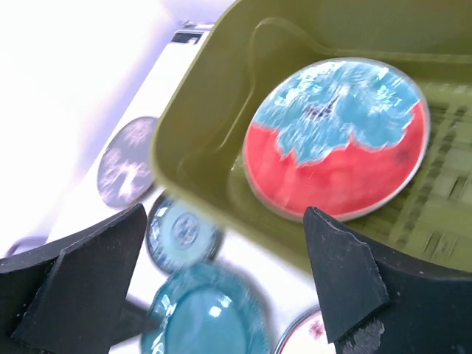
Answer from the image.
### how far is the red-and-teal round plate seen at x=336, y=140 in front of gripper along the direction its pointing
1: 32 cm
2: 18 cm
2

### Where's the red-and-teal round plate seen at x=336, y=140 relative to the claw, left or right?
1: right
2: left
1

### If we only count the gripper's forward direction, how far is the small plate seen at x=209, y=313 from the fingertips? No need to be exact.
3 cm.

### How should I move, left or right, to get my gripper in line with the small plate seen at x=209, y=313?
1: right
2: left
2

